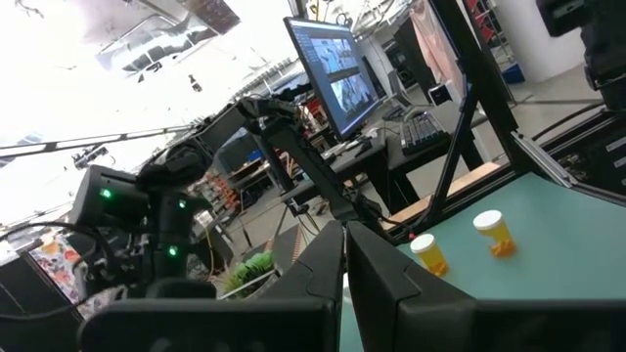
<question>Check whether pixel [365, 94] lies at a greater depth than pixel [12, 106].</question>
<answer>Nope</answer>
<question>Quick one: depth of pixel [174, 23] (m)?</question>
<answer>About 3.51m</answer>
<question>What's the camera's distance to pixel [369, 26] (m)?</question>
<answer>About 4.32m</answer>
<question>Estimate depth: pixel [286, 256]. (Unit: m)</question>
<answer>About 3.34m</answer>
